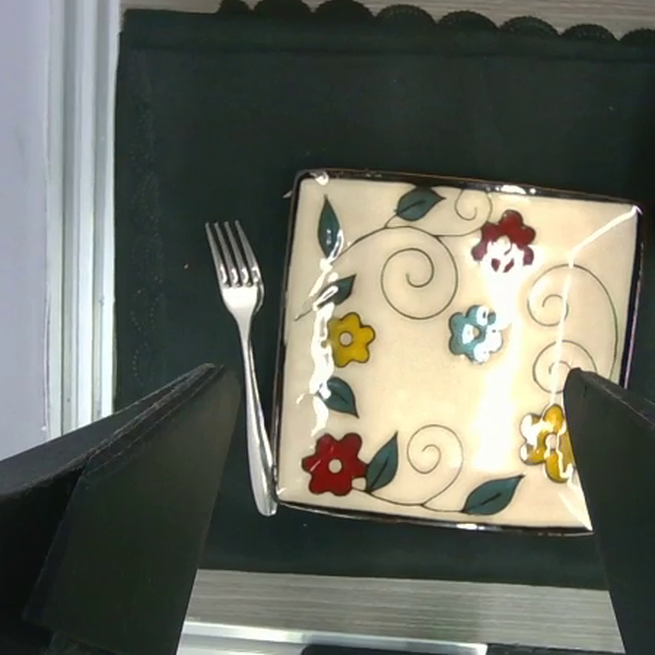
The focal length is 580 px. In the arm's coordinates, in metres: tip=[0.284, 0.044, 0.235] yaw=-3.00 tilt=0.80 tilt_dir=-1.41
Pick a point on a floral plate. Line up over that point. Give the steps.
Floral plate: pixel (447, 298)
Where the gripper would land: (408, 312)
Error right in the picture ≈ 0.025 m
Error up in the picture ≈ 0.010 m
Picture right, in the arm's axes = (cos(yaw), sin(yaw)) = (cos(-3.00), sin(-3.00)) = (-0.990, -0.141)
Picture up, in the arm's axes = (-sin(yaw), cos(yaw)) = (0.141, -0.990)
Move = error right × picture right + error up × picture up = 0.025 × (-0.990, -0.141) + 0.010 × (0.141, -0.990) = (-0.023, -0.013) m
Goal = tip + move = (0.284, 0.044) + (-0.023, -0.013) = (0.261, 0.031) m
Length of the move = √((-0.023)² + (-0.013)²) = 0.026 m
Already lined up (within 0.02 m)? 0.026 ≥ 0.02, so no
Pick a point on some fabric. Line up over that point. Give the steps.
Fabric: pixel (239, 99)
Where the gripper would land: (408, 312)
Error right in the picture ≈ -0.101 m
Error up in the picture ≈ 0.130 m
Picture right, in the arm's axes = (cos(yaw), sin(yaw)) = (cos(-3.00), sin(-3.00)) = (-0.990, -0.141)
Picture up, in the arm's axes = (-sin(yaw), cos(yaw)) = (0.141, -0.990)
Move = error right × picture right + error up × picture up = -0.101 × (-0.990, -0.141) + 0.130 × (0.141, -0.990) = (0.118, -0.114) m
Goal = tip + move = (0.284, 0.044) + (0.118, -0.114) = (0.402, -0.070) m
Length of the move = √(0.118² + (-0.114)²) = 0.164 m
Already lined up (within 0.02 m)? 0.164 ≥ 0.02, so no
